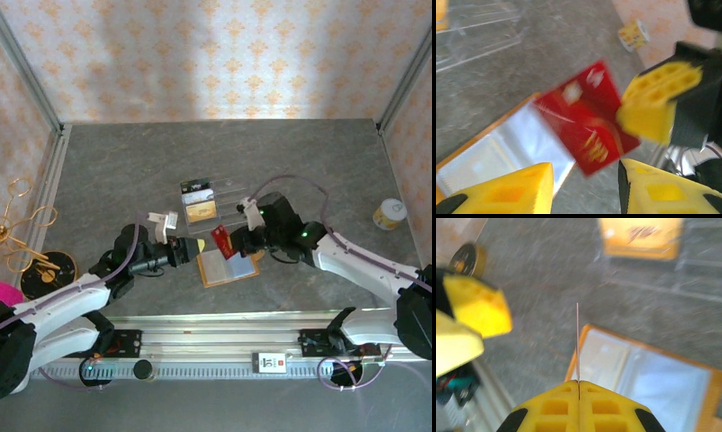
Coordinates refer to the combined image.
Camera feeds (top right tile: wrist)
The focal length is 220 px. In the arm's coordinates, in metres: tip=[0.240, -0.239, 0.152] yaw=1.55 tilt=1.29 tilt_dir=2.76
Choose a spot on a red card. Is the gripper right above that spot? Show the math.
Red card: pixel (585, 118)
Spot straight below the gripper: (450, 208)
Gap right in the image ≈ 0.024 m
Gap up in the image ≈ 0.046 m
Image right, in the arm's axes = (cos(yaw), sin(yaw)) = (cos(1.55), sin(1.55)) = (0.021, 1.000)
Image up, in the arm's axes = (-sin(yaw), cos(yaw)) = (-1.000, 0.021)
Move = gap right · image right + gap up · image up = 0.024 · (0.021, 1.000) + 0.046 · (-1.000, 0.021) = (-0.045, 0.025) m
Target = tip + move = (0.240, -0.239) + (-0.045, 0.025) = (0.195, -0.214) m
Length of the move = √((-0.045)² + 0.025²) = 0.051 m
Lined up (within 0.02 m)? 0.051 ≥ 0.02, so no
